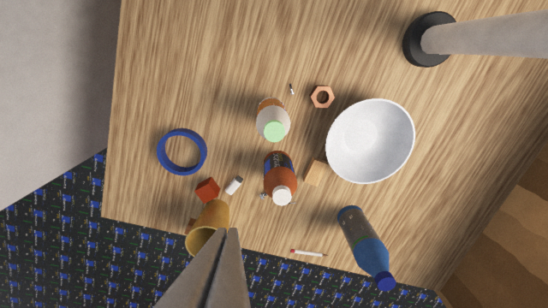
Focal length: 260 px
I can touch the bottle located at (272, 119) with my fingertips by moving 0.026m right, 0.000m up and 0.259m forward.
To aim the arm at the nut, jog it 0.131m right and 0.012m up.
Measured from the fingertips, the cube located at (207, 190) is 0.401m away.
The axial distance from the jaws to the cup is 0.302m.
The camera is separated from the nut by 0.477m.
